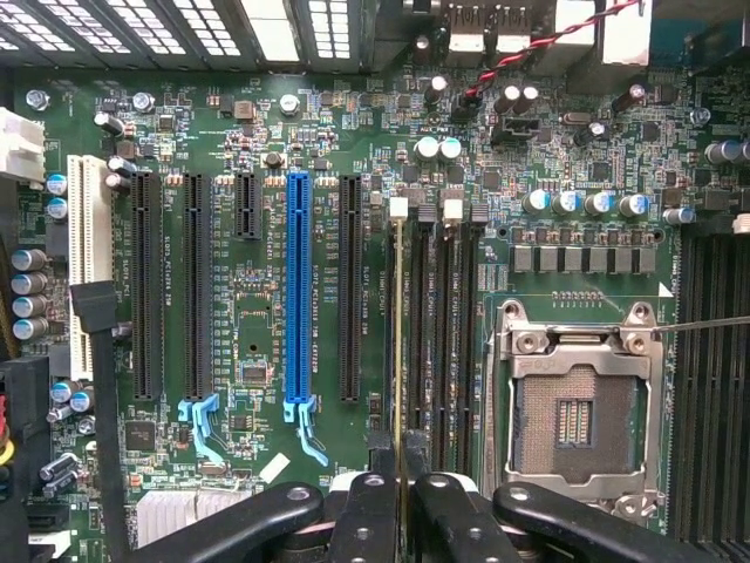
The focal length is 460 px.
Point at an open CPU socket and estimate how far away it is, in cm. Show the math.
Location: (575, 405)
Opposite edges: (510, 412), (660, 411)
Apparent size = sqrt((660 - 510)^2 + (412 - 411)^2) = 150 px
Physical size: about 6.6 cm
Distance from the camera = focal length * physical size / apparent size = 460 * 6.6 / 150 = 20.2 cm
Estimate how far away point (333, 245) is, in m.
0.191
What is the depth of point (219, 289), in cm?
19.0
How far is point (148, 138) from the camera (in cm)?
18.6
